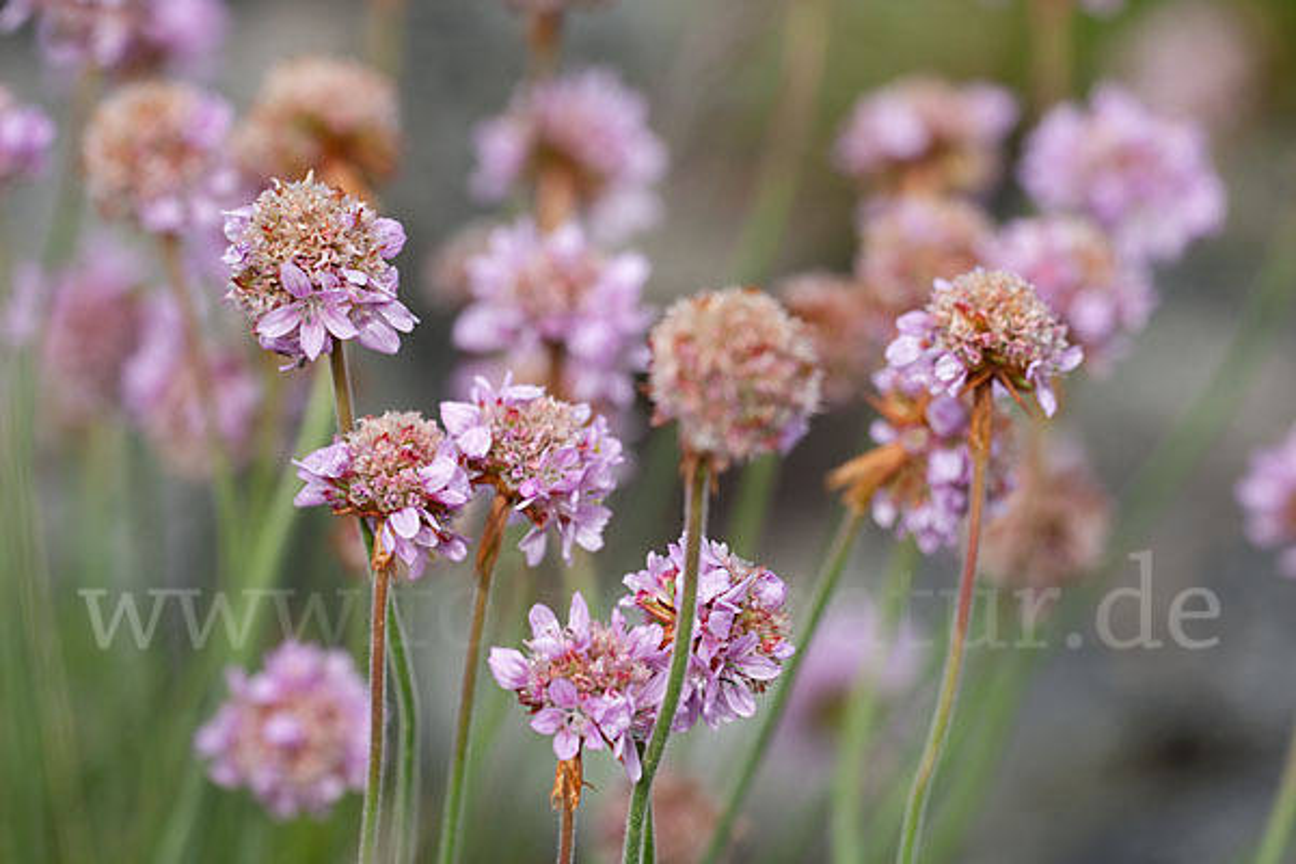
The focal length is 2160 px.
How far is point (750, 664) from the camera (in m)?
0.209
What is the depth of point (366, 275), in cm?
20.9
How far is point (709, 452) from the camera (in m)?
0.198
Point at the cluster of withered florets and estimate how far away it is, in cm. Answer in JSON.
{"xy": [316, 271], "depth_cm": 20.7}
